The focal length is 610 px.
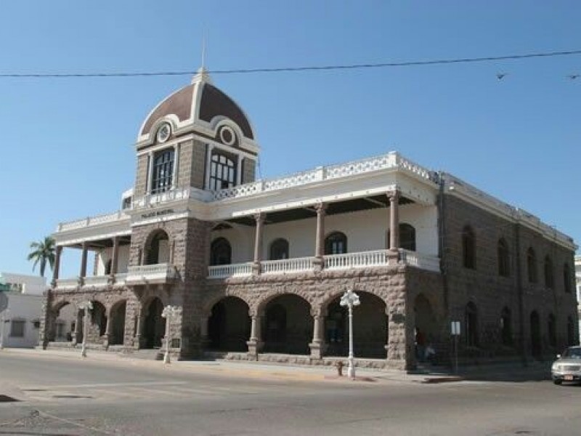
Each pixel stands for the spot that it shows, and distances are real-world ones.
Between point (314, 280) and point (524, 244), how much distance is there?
56.0 feet

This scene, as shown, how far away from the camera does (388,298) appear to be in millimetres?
27672

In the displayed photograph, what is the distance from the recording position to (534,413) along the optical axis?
13.5 meters

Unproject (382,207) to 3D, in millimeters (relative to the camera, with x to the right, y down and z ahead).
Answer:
(5099, -584, 33625)

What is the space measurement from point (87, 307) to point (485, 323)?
979 inches

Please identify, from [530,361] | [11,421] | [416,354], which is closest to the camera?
[11,421]

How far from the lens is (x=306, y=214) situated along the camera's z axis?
36.1 metres

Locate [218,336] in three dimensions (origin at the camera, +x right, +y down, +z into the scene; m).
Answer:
(-4.78, 7.88, 40.47)

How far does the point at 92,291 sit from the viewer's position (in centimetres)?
4512

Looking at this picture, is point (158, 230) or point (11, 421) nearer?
point (11, 421)

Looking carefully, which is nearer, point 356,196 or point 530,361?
point 356,196

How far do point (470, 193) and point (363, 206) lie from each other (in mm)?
5995

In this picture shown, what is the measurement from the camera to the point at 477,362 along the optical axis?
3139 cm

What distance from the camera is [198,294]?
36.5 meters

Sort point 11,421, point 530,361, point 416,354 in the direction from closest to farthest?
1. point 11,421
2. point 416,354
3. point 530,361

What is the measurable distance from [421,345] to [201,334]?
13.1 m

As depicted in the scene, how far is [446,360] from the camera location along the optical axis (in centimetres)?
2931

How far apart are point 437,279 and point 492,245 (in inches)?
300

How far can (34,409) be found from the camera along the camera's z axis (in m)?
12.0

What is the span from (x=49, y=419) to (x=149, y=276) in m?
26.7

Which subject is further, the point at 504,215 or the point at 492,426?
the point at 504,215

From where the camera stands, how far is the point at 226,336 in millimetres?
39750

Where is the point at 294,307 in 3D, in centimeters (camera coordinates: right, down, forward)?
(24, 533, 3628)
